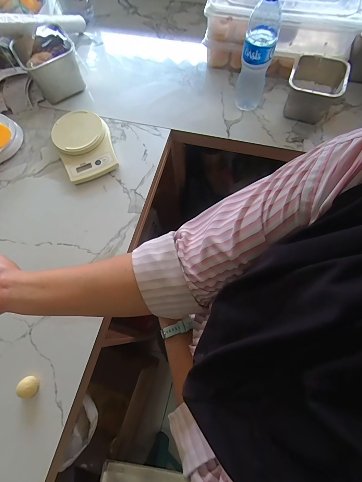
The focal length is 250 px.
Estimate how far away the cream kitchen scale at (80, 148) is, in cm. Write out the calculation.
Opposite edges: (68, 112), (98, 177)
Real size ≈ 17.8 cm
Size in pixels = √((98 − 68)² + (177 − 112)²) = 72 px
Distance = focal length × real size / size in pixels = 250 × 17.8 / 72 = 61.8 cm
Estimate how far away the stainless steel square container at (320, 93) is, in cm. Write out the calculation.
Opposite edges: (323, 56), (309, 123)
Real size ≈ 16.6 cm
Size in pixels = √((323 − 309)² + (123 − 56)²) = 68 px
Distance = focal length × real size / size in pixels = 250 × 16.6 / 68 = 61.0 cm
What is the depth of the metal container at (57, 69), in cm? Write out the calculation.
Opposite edges: (38, 27), (71, 96)
Real size ≈ 20.6 cm
Size in pixels = √((71 − 38)² + (96 − 27)²) = 76 px
Distance = focal length × real size / size in pixels = 250 × 20.6 / 76 = 67.8 cm
